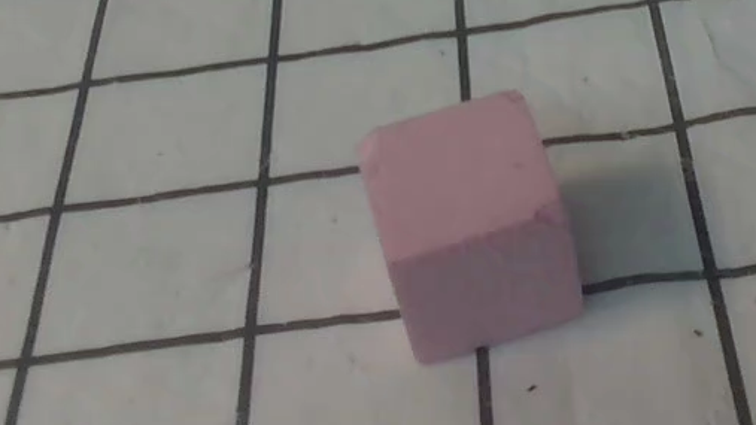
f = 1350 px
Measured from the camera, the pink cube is 25 cm away.
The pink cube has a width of 3 cm.
